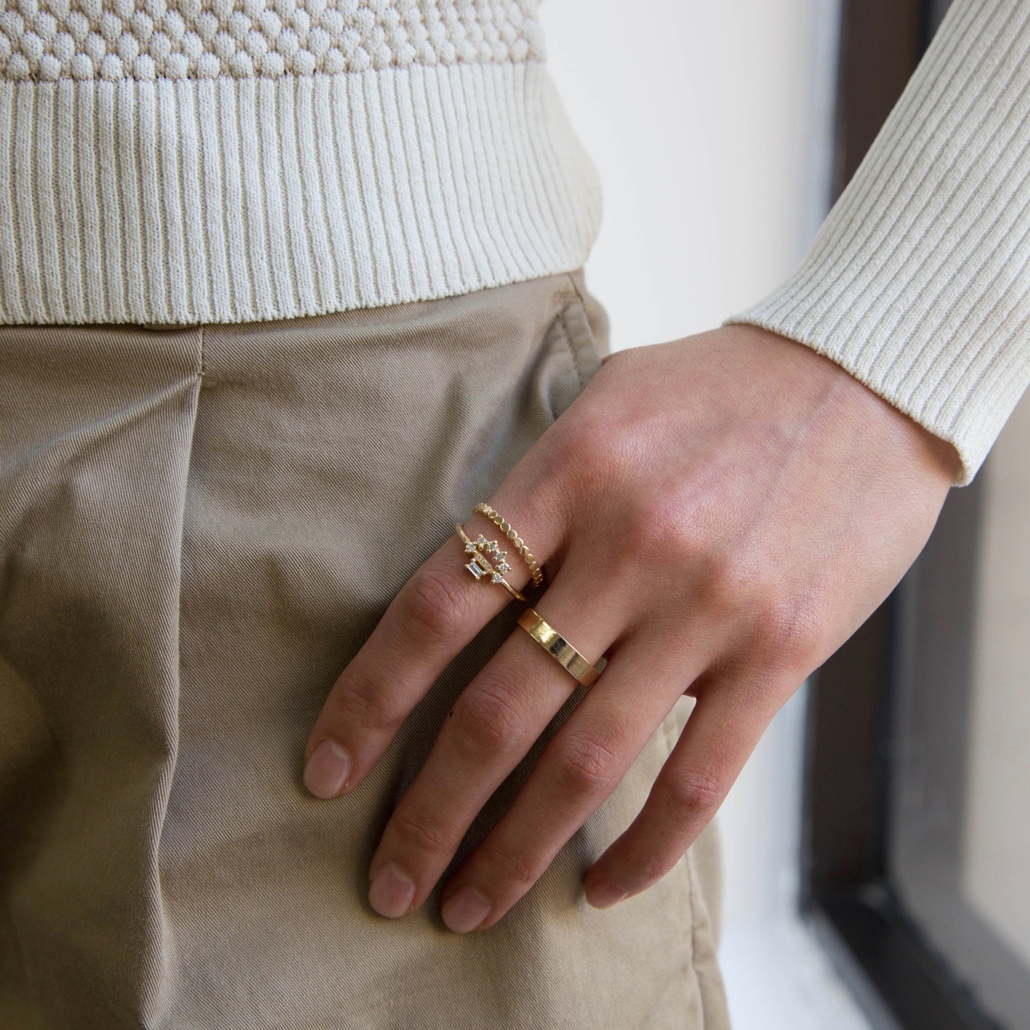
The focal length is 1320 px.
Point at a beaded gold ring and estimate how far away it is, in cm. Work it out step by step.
Position in the image: (514, 541)
Edges: (481, 503), (543, 581)
Size in pixels = √((543 − 481)² + (581 − 503)²) = 100 px
True size ≈ 1.9 cm
Depth = focal length × true size / size in pixels = 1320 × 1.9 / 100 = 25.1 cm
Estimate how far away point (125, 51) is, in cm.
24.5
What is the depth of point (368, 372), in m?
0.262
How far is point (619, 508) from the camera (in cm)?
25.0
